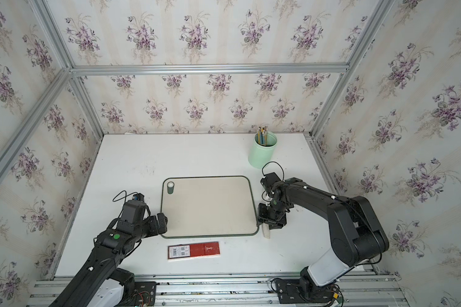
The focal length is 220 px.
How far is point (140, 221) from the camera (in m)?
0.658
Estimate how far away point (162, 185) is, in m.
1.016
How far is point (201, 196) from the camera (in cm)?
97.6
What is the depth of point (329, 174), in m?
1.128
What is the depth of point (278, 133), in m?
1.256
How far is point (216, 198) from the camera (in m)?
0.972
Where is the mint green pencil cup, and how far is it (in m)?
(262, 149), 0.988 m
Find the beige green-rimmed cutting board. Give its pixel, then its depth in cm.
(205, 206), 94.5 cm
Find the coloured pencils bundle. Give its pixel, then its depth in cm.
(262, 132), 99.5 cm
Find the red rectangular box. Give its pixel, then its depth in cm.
(201, 249), 82.6 cm
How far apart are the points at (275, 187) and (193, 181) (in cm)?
41.9
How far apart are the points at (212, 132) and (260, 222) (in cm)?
60.2
